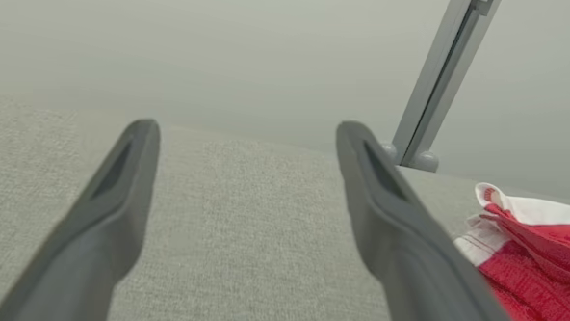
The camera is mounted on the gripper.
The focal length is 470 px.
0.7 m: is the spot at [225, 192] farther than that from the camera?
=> No.
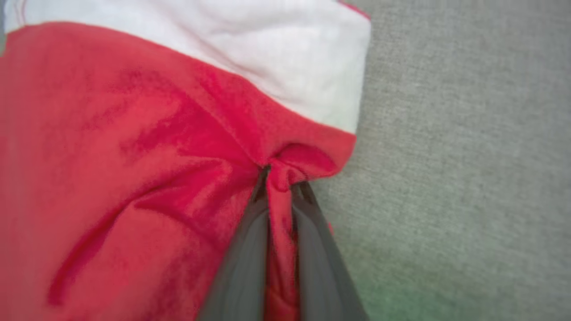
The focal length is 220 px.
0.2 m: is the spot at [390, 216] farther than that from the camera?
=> No.
